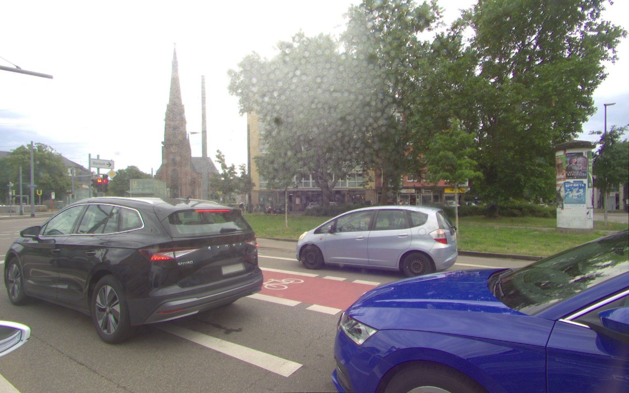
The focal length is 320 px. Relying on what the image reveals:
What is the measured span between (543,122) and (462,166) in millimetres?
14849

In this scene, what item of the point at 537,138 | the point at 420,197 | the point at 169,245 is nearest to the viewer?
the point at 169,245

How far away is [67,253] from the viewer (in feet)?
13.6

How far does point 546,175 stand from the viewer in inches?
882

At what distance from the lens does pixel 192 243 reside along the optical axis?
3485 mm

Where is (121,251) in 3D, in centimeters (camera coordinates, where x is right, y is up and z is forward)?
(-209, -51, 347)

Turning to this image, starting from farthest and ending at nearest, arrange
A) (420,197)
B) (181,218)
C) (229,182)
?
(420,197), (229,182), (181,218)

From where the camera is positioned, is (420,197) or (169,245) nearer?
(169,245)

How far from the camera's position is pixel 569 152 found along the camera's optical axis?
15001 millimetres

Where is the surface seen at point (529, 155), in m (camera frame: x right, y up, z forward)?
(16.22, 3.46, 24.31)

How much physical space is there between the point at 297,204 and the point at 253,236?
46685 millimetres

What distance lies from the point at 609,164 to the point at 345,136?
17.1 meters

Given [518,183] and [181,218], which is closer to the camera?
[181,218]

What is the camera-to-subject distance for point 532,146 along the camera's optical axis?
80.4 ft

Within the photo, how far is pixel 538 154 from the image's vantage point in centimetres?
2409

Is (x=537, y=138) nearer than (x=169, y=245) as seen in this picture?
No

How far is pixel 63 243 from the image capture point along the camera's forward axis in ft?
13.8

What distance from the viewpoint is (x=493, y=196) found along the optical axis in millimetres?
24988

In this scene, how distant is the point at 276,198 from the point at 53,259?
47146mm

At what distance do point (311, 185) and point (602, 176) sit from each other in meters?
35.3

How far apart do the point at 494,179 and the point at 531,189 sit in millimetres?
4619

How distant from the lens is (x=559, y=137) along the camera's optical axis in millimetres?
22676

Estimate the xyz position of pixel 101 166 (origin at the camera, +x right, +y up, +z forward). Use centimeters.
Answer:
(-1285, 207, 1933)
